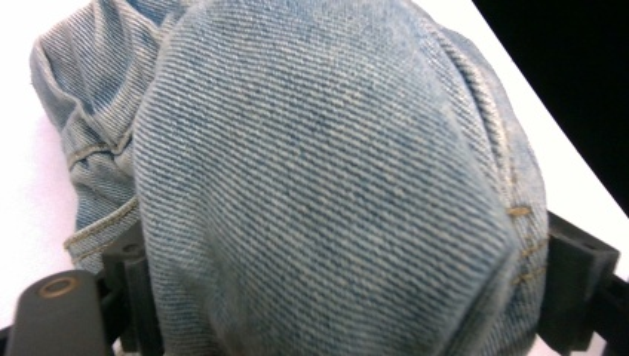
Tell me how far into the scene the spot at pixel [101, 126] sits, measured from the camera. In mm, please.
98 mm
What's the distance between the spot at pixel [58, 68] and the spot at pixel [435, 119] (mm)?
122 mm
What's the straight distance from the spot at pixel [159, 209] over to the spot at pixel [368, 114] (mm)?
46 mm
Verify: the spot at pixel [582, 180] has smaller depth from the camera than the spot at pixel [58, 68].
no
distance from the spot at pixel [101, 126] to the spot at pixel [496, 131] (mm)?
107 mm
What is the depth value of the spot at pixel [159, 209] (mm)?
66 mm
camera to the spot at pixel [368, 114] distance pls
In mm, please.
57 mm
